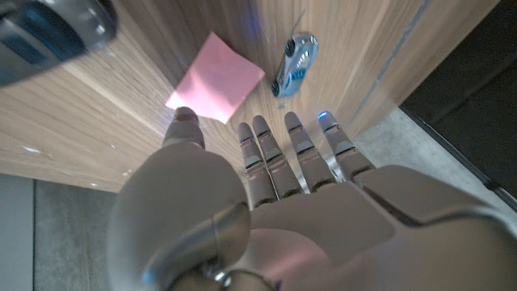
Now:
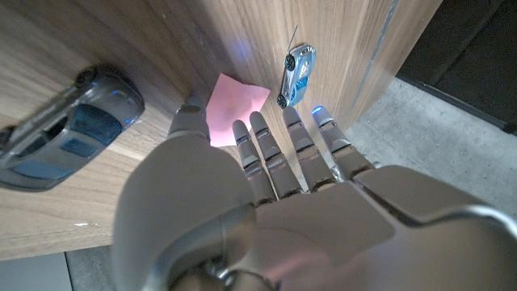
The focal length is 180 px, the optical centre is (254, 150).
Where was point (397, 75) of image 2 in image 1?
[400, 106]
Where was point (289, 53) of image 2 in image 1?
[291, 38]
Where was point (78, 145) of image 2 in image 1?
[25, 46]
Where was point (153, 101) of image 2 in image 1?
[130, 36]
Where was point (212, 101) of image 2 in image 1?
[200, 61]
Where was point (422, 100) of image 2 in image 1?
[418, 137]
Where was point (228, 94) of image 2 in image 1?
[217, 59]
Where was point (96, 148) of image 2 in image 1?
[47, 58]
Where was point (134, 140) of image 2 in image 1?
[103, 73]
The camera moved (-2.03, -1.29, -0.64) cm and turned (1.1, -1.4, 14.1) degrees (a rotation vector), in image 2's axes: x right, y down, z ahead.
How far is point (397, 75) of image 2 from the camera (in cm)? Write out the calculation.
Same point in image 1: (400, 106)
Lens distortion: small, but non-square pixels can throw off triangulation
Estimated depth ≈ 66.3 cm
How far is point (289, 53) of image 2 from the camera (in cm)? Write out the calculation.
Same point in image 1: (291, 38)
Lens distortion: small, but non-square pixels can throw off triangulation
Estimated depth ≈ 18.5 cm
